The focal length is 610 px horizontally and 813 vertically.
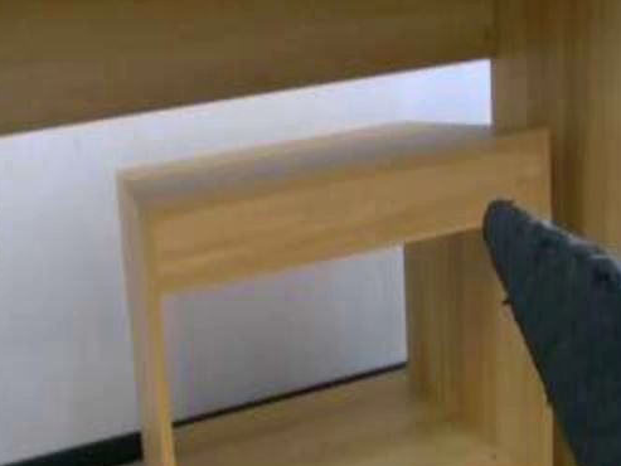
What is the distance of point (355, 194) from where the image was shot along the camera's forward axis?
80.7 centimetres

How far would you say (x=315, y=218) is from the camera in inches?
31.11

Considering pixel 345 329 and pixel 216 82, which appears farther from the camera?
pixel 345 329

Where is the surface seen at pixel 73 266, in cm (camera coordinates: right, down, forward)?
(-46.2, 5.0, 112.4)

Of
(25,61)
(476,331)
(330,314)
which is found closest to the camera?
(25,61)

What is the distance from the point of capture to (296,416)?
1144 mm

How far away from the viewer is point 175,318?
1.22 m

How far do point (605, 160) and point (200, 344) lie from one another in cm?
74.7

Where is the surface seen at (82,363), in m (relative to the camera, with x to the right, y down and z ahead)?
(-0.453, 0.196, 1.148)

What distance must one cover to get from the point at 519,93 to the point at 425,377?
0.42 meters

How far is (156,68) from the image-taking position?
0.87 m

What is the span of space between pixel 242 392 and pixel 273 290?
0.578ft

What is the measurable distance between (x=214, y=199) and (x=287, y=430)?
472 millimetres

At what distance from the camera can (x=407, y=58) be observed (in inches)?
40.41

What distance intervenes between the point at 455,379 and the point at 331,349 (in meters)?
0.31

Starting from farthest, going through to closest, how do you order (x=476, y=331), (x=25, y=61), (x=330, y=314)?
(x=330, y=314) → (x=476, y=331) → (x=25, y=61)

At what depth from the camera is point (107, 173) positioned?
1133 millimetres

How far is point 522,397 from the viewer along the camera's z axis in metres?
0.97

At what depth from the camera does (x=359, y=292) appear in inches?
53.98

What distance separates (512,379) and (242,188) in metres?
0.49

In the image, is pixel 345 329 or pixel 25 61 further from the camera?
pixel 345 329

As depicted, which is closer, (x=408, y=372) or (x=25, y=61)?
(x=25, y=61)

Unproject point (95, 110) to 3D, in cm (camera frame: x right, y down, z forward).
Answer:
(-31.4, -13.4, 84.5)
